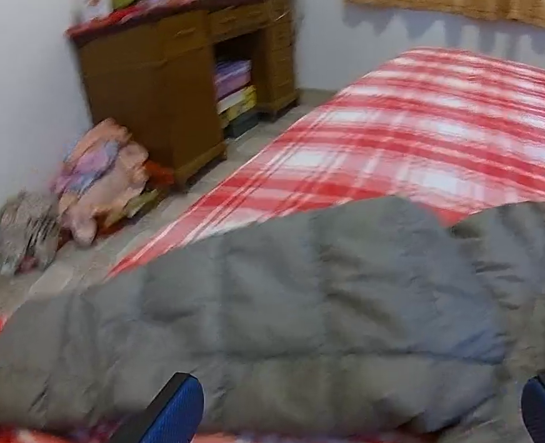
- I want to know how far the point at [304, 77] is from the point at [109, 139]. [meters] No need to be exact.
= 1.36
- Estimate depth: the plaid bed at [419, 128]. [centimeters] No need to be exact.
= 52
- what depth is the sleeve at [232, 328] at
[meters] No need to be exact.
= 0.23
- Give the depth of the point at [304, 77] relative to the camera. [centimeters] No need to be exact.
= 237
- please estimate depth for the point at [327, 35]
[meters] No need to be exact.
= 2.15
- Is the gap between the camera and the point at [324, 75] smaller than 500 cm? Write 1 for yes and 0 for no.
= 1
